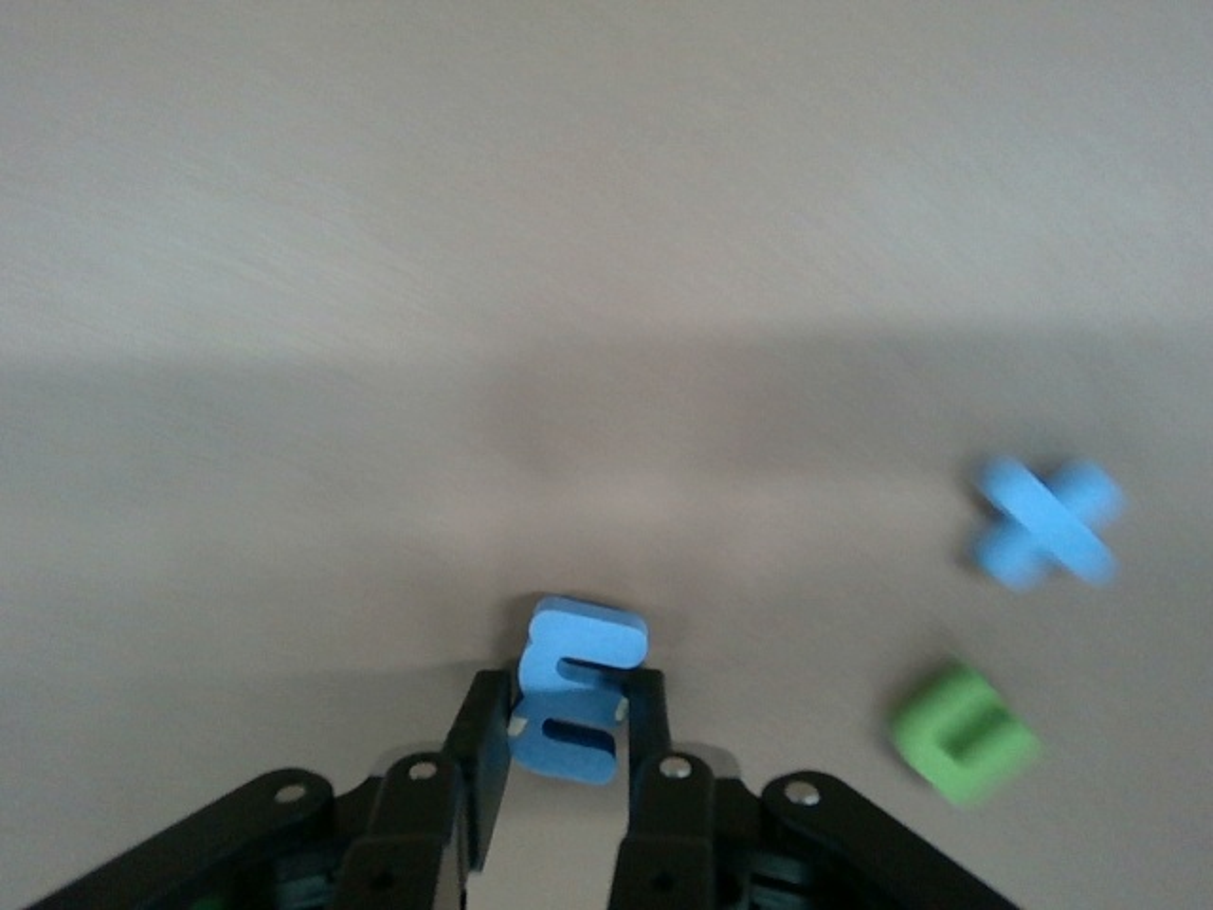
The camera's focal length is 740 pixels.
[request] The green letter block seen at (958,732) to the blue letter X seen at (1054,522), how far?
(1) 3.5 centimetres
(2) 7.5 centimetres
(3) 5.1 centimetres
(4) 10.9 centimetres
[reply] 3
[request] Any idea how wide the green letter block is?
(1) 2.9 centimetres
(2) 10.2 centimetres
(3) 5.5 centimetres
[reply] 1
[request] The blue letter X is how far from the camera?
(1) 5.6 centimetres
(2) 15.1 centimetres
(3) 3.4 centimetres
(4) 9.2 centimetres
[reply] 2
